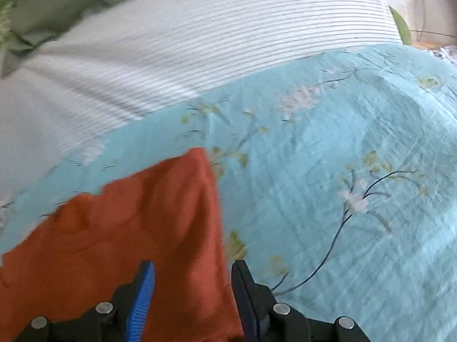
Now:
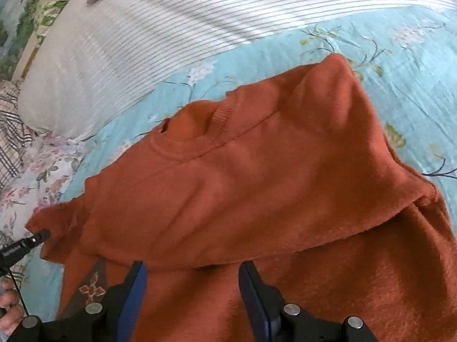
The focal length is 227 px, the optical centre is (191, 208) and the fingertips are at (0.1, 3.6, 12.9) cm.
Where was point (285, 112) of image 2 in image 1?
[144, 214]
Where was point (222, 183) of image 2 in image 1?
[93, 281]
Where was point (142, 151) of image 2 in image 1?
[42, 237]
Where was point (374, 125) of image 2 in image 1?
[207, 243]
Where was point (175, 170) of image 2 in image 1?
[63, 261]
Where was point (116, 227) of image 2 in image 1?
[25, 307]
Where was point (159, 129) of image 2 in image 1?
[53, 217]
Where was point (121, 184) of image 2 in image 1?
[29, 264]
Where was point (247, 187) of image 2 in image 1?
[107, 290]
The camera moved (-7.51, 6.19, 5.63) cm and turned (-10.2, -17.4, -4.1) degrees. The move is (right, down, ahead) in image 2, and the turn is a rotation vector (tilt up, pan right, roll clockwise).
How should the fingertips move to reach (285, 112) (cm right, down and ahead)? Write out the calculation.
Match in image 1: (144, 214)
Lens distortion: too large to triangulate
Depth by eye ≈ 21.6 cm
Right of the camera ≈ 10.3 cm
Down from the camera ≈ -10.5 cm
From the fingertips = (right, down, depth) - fingertips = (10.3, -10.5, 21.6) - (0.1, 3.6, 12.9) = (10.2, -14.1, 8.7) cm
Is that point where the fingertips would close? no
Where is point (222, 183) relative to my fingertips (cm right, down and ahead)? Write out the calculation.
Match in image 1: (93, 281)
Lens distortion: too large to triangulate
Depth by eye ≈ 22.8 cm
Right of the camera = (x - centre x) · depth / focal length = (222 - 191) · 22.8 / 227 = 3.1 cm
Down from the camera = (y - centre y) · depth / focal length = (183 - 208) · 22.8 / 227 = -2.5 cm
From the fingertips = (right, down, depth) - fingertips = (3.1, -2.5, 22.8) - (0.1, 3.6, 12.9) = (3.0, -6.1, 9.9) cm
Is that point where the fingertips would close? no
